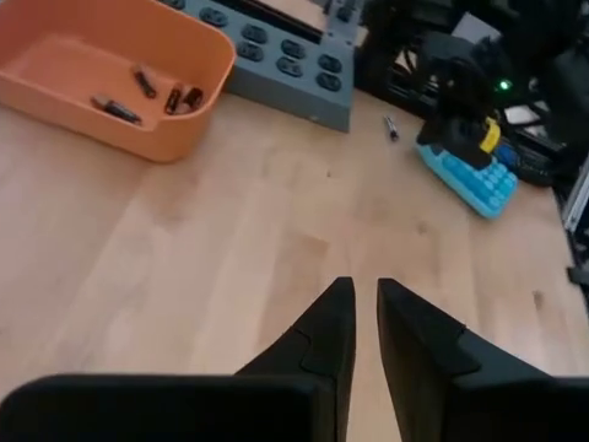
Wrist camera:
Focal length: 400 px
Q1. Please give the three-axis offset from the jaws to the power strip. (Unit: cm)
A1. left 6.4, up 6.4 and forward 42.1

